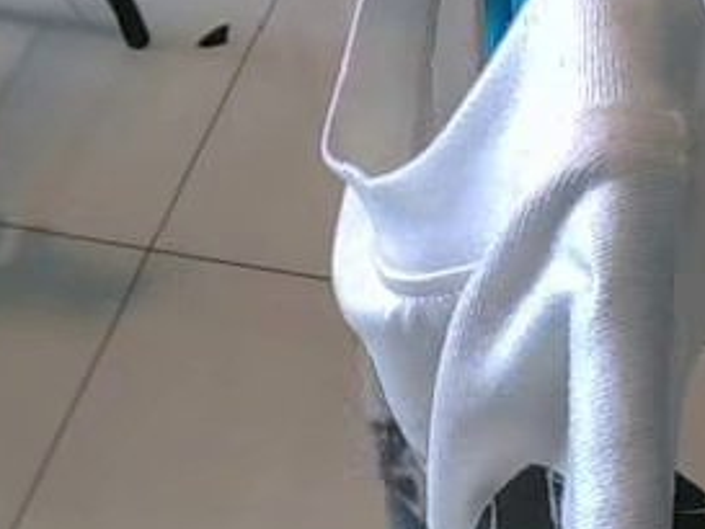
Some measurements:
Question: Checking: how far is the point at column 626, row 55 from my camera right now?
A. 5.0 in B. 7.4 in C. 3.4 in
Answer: C

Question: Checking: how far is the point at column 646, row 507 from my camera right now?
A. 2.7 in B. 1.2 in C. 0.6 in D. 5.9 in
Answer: A

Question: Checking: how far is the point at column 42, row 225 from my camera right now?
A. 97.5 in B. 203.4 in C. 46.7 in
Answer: C

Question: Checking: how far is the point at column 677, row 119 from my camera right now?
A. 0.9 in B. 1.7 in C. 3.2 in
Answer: C

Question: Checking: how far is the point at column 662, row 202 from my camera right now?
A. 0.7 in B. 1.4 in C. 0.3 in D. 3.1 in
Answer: D

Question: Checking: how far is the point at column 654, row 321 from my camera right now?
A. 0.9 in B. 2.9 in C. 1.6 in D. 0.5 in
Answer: B

